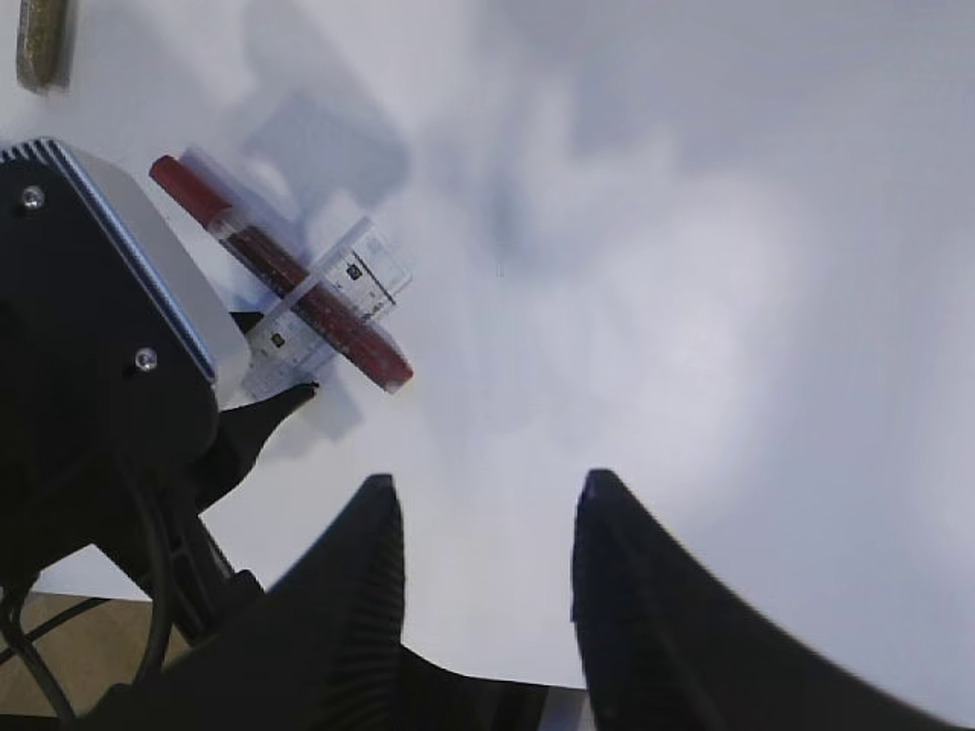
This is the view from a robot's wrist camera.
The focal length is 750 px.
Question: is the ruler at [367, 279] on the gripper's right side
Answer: No

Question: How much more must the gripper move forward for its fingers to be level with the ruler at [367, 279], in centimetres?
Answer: 16.6

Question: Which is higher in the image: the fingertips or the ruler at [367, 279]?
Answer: The ruler at [367, 279]

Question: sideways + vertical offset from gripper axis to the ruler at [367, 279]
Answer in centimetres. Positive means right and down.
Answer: -4.1, 2.3

